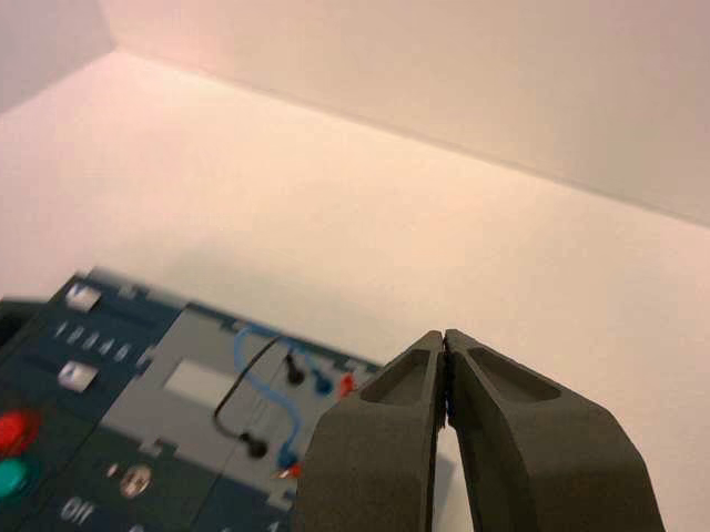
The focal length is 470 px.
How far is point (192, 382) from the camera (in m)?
0.347
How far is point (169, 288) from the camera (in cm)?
49.8
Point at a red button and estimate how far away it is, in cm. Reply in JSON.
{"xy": [10, 435], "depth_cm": 31.2}
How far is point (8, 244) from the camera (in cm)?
52.9
